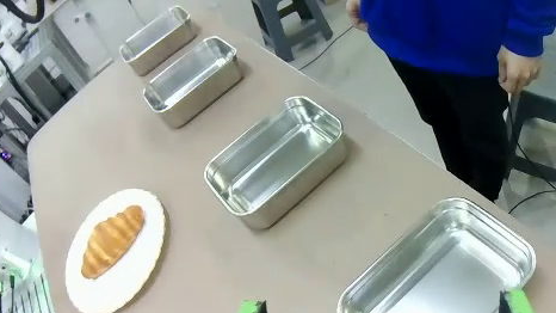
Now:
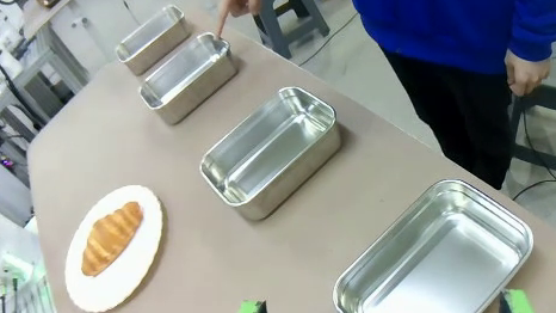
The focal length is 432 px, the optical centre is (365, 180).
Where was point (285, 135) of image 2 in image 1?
[291, 144]
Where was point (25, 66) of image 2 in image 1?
[26, 59]
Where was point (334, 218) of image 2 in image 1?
[338, 230]
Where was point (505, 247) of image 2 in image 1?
[507, 266]
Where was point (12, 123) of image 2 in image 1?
[11, 116]
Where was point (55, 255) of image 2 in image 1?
[55, 255]
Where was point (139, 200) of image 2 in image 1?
[141, 204]
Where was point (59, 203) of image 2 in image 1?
[59, 202]
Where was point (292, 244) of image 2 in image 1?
[296, 255]
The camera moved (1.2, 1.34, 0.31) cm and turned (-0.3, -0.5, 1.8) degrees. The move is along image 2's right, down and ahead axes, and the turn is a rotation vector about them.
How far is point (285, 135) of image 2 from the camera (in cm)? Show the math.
Match in image 1: (291, 144)
Lens distortion: small
With the camera's turn undone = (291, 144) rotated by (0.3, 0.5, -1.8) degrees = (294, 144)
Disparity in x = 294 − 285 = 9 px, too small to triangulate
Estimated depth ≈ 63.2 cm
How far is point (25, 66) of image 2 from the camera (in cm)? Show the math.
Match in image 1: (26, 59)
Lens distortion: too large to triangulate
Estimated depth ≈ 170.1 cm
